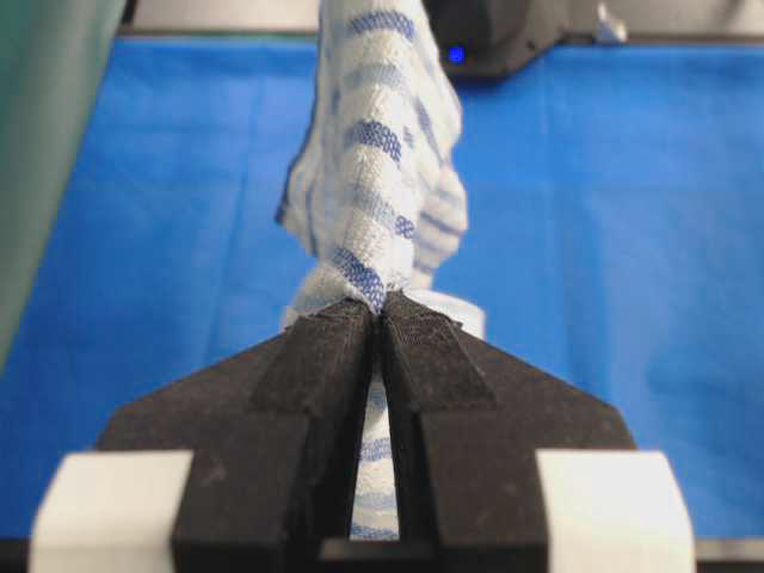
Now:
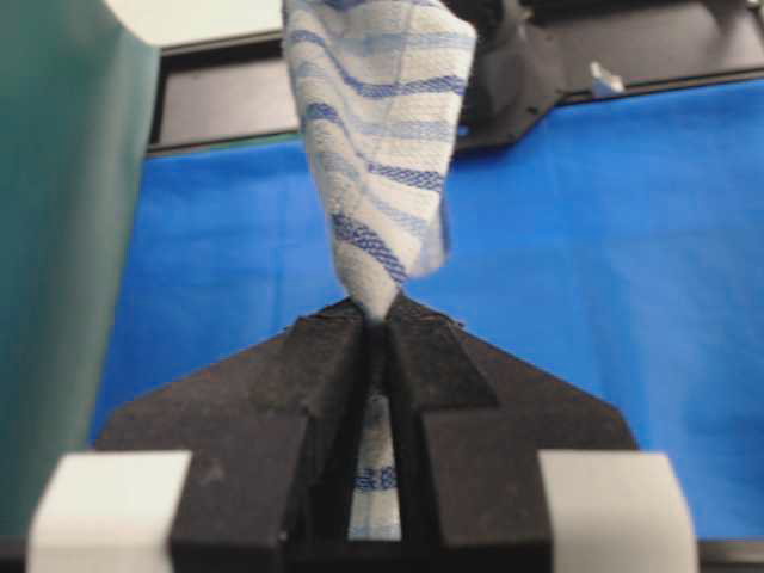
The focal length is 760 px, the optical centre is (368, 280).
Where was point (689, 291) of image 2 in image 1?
[667, 250]
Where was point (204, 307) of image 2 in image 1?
[160, 204]
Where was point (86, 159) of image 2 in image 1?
[49, 26]
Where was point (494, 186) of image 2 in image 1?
[482, 118]
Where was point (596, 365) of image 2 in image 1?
[564, 312]
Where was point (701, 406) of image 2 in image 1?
[665, 365]
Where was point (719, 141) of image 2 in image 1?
[716, 103]
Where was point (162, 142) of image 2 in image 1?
[135, 23]
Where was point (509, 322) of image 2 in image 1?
[480, 258]
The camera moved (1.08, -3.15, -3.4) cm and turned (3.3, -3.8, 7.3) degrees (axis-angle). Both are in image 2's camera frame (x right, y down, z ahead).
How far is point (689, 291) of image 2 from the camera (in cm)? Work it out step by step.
In image 1: (667, 250)
Lens distortion: small
With the camera's turn undone = (667, 250) rotated by (-3.3, 3.8, -7.3) degrees = (722, 251)
Disparity in y = 251 - 291 = -40 px
Pixels from centre = 251 - 280 = -29 px
Depth = (focal length * move down - pixels from centre * move ahead) / disparity = (760 * (-3.15) - (-29) * (-3.4)) / (-40) = (-2394 - 98.6) / (-40) = -2492.6 / (-40) = 62.3 cm
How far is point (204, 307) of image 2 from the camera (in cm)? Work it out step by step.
In image 1: (160, 204)
Lens distortion: small
With the camera's turn undone = (160, 204) rotated by (-3.3, 3.8, -7.3) degrees = (209, 272)
Disparity in y = 272 - 307 = -35 px
Pixels from centre = 272 - 280 = -8 px
Depth = (focal length * move down - pixels from centre * move ahead) / disparity = (760 * (-3.15) - (-8) * (-3.4)) / (-35) = (-2394 - 27.2) / (-35) = -2421.2 / (-35) = 69.2 cm
